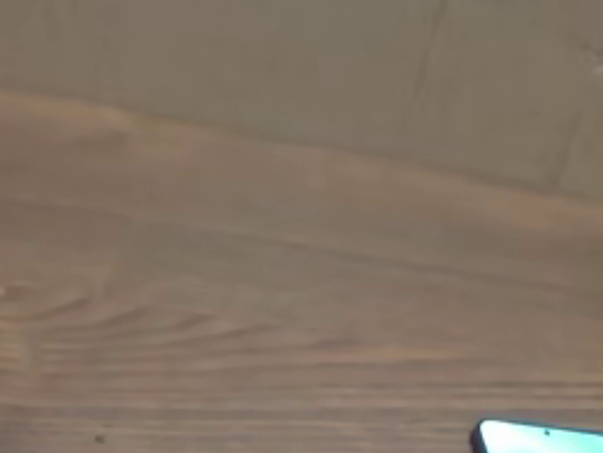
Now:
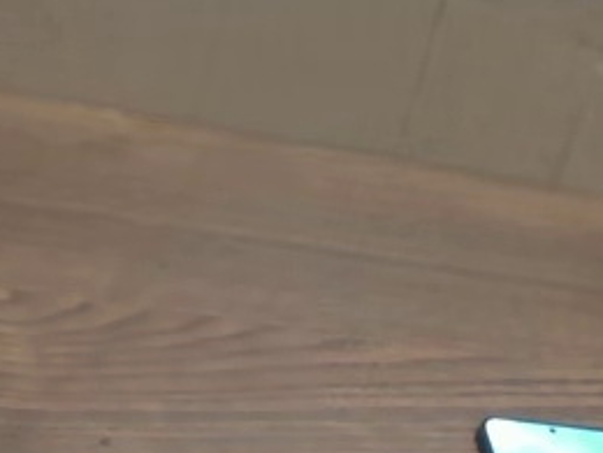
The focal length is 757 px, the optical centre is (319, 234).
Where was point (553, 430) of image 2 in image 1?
[547, 433]
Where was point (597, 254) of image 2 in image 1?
[592, 257]
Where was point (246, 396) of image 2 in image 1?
[242, 394]
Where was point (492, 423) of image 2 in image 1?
[487, 425]
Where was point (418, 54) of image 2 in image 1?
[417, 56]
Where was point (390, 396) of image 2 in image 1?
[385, 396]
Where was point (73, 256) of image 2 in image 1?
[69, 253]
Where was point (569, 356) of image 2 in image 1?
[564, 359]
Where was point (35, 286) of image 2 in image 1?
[31, 283]
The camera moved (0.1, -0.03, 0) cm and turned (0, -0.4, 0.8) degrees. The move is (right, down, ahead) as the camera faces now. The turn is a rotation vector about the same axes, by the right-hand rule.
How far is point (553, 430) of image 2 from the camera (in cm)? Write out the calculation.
In image 1: (547, 433)
Lens distortion: small
Without the rotation = (547, 433) rotated by (0, 0.4, -0.8) degrees = (556, 430)
Disparity in x = 556 - 553 = 3 px, too small to triangulate
Estimated depth ≈ 37.0 cm
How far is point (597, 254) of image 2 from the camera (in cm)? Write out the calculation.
In image 1: (592, 257)
Lens distortion: small
Without the rotation = (592, 257) rotated by (0, 0.4, -0.8) degrees = (598, 253)
Disparity in x = 598 - 597 = 1 px, too small to triangulate
Estimated depth ≈ 56.8 cm
